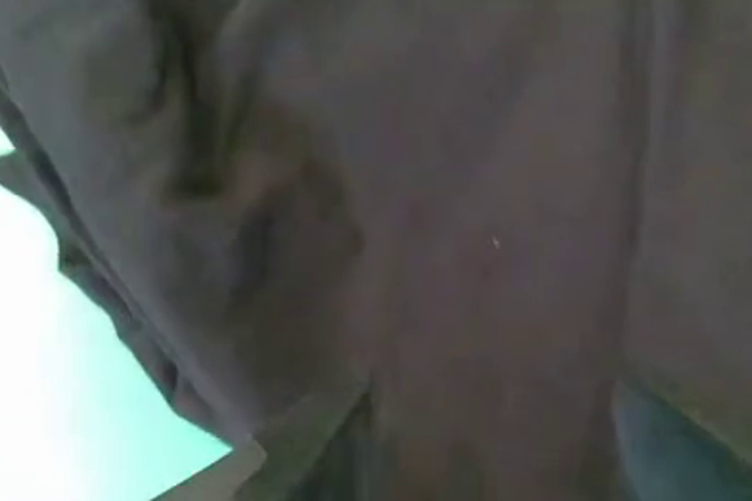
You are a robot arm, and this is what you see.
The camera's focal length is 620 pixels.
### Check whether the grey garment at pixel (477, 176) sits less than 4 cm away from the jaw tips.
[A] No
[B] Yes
A

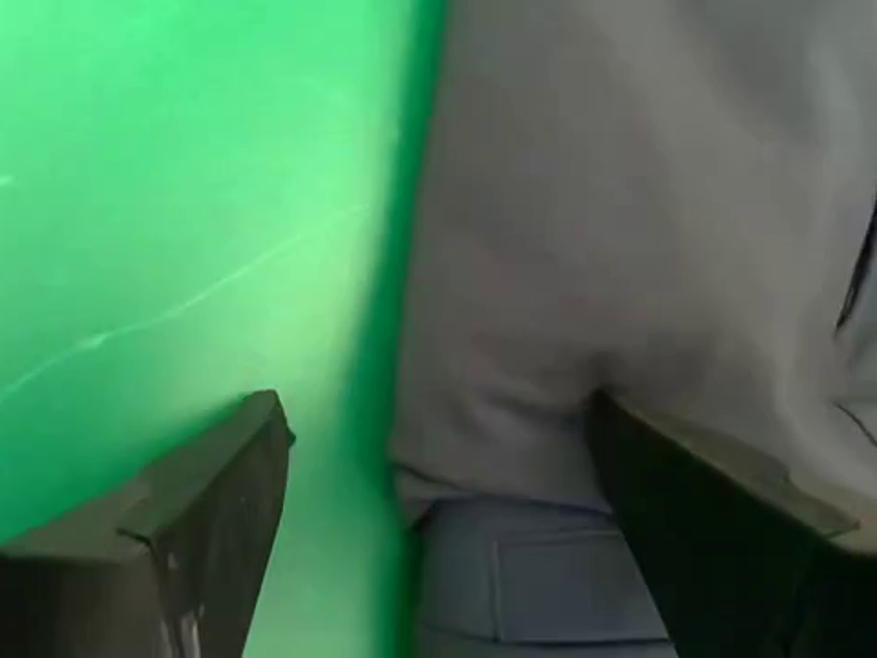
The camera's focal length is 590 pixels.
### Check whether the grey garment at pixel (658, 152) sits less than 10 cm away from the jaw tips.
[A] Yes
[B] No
A

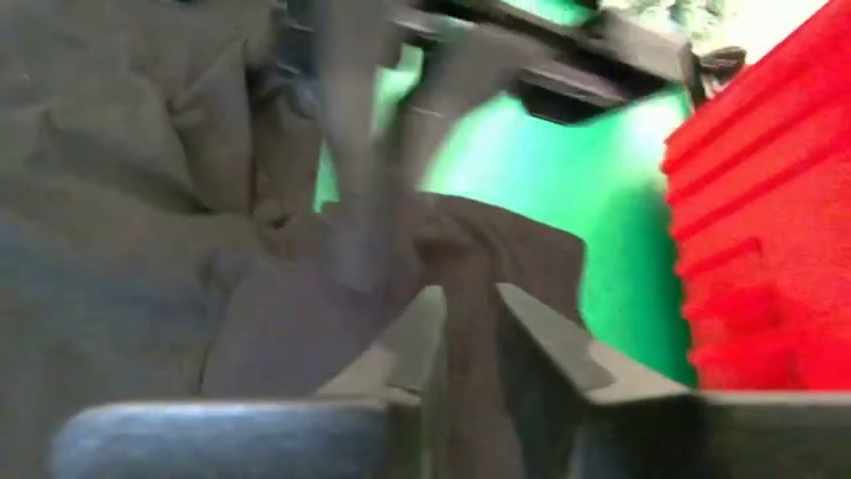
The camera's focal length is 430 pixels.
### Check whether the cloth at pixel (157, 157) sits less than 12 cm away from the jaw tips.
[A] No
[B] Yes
A

